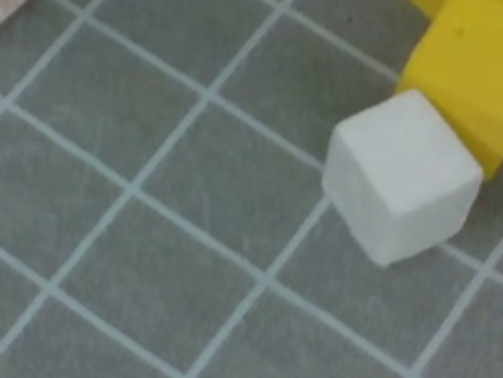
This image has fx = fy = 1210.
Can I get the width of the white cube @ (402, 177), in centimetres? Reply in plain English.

The estimated width of the white cube @ (402, 177) is 4.0 centimetres.

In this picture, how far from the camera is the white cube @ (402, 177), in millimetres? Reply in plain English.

The distance from the camera to the white cube @ (402, 177) is 329 millimetres.

